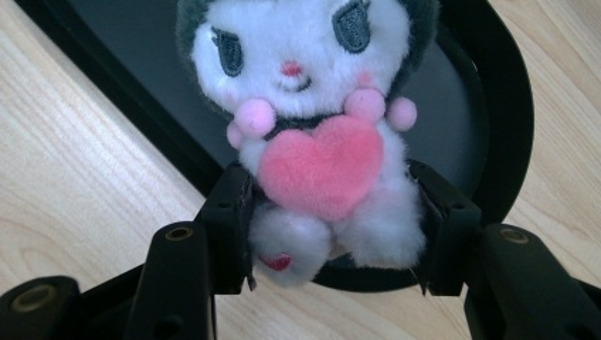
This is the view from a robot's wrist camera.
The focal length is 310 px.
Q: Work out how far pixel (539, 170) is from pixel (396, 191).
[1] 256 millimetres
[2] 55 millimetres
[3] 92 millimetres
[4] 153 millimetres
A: 4
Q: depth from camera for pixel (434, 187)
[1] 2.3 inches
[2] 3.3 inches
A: 2
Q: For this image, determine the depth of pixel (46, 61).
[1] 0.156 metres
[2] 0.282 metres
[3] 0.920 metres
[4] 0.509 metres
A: 1
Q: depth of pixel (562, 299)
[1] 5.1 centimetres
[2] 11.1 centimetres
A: 1
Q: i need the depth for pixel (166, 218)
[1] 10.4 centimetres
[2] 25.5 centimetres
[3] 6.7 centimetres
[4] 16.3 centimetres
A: 4
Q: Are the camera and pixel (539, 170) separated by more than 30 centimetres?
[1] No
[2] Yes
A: 1
